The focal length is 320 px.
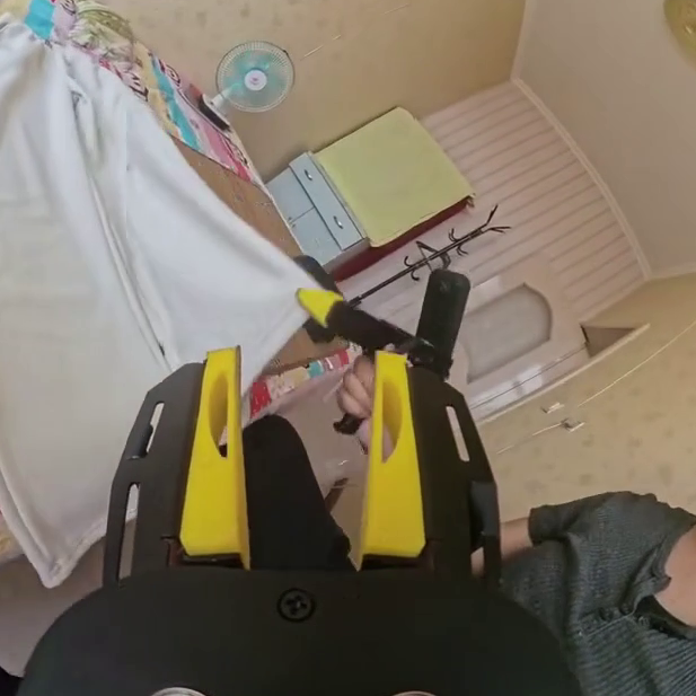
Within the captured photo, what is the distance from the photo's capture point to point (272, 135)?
2.42m

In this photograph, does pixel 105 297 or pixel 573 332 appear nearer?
pixel 105 297

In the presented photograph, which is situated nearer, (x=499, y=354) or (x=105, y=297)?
(x=105, y=297)

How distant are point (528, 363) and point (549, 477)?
2.20 m

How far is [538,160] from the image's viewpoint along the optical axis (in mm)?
2880

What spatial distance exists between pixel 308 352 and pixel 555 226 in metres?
3.23

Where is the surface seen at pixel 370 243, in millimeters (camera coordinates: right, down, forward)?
(221, -973, 2888)

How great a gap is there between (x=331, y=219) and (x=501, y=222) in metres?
1.77

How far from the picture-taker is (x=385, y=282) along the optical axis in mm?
3179

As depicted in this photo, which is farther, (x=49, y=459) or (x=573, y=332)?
(x=573, y=332)

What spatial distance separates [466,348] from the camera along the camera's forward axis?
3203 millimetres

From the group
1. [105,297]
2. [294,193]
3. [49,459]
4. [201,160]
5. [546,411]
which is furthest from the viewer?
[294,193]

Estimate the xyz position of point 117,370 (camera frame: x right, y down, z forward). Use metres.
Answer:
(-0.340, 0.032, 0.394)

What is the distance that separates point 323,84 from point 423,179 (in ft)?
4.14

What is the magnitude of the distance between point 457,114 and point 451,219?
138.2cm

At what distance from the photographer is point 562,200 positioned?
2.86 metres

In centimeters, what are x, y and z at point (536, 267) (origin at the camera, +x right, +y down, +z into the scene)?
(198.3, -83.5, 299.0)

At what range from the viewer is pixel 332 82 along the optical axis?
2.15 meters

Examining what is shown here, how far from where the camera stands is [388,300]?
331.8 centimetres

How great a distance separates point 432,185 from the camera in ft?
9.09

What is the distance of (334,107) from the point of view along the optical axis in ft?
8.06

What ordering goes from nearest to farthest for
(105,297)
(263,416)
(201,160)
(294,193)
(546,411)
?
1. (105,297)
2. (263,416)
3. (201,160)
4. (546,411)
5. (294,193)

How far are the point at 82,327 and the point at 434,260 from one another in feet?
10.22
